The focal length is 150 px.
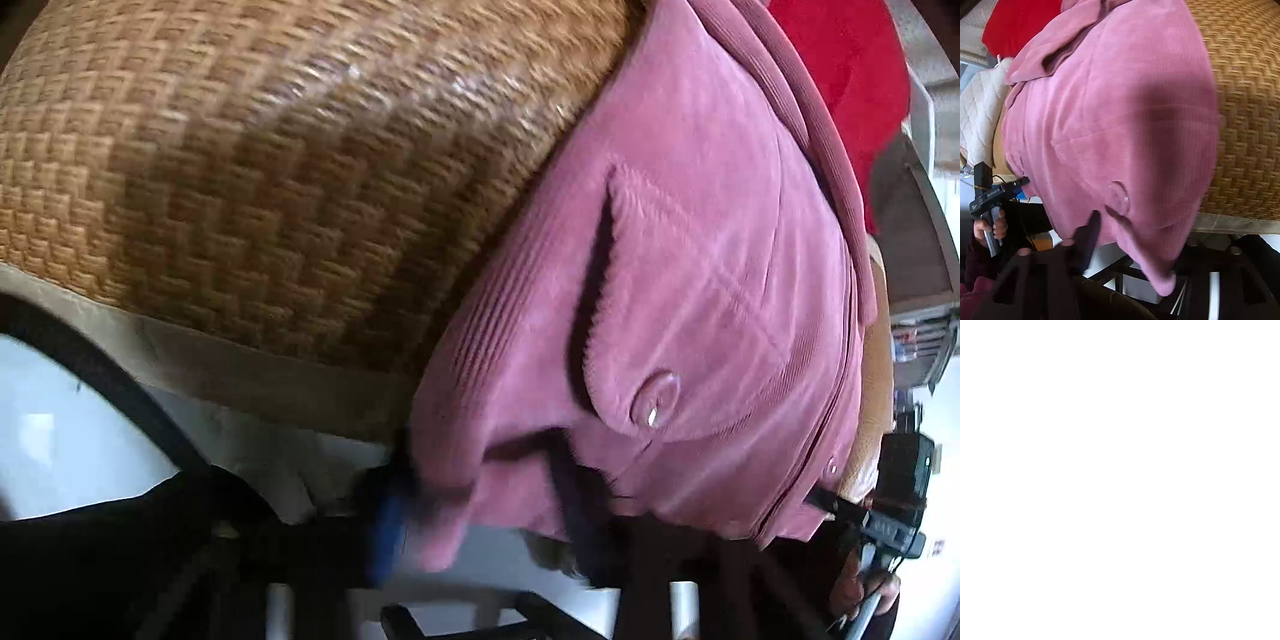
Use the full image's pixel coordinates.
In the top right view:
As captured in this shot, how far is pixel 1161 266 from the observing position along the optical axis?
0.068m

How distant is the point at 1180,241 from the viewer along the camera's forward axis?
68 millimetres

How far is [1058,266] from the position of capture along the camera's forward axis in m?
0.053

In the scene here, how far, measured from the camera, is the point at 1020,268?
49mm
